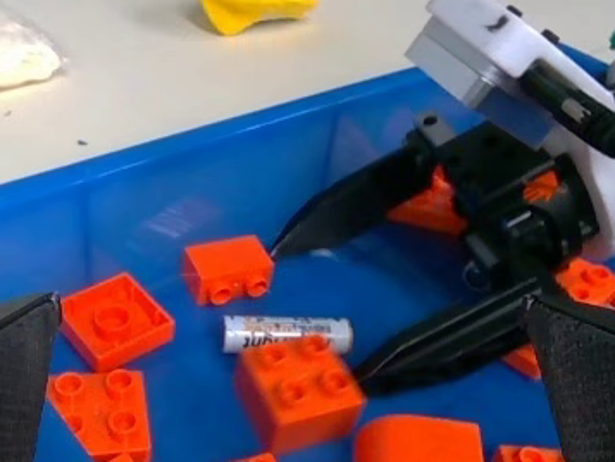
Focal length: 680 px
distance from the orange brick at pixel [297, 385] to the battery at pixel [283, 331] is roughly 28 mm
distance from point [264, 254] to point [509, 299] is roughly 88 mm
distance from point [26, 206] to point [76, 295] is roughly 40 mm
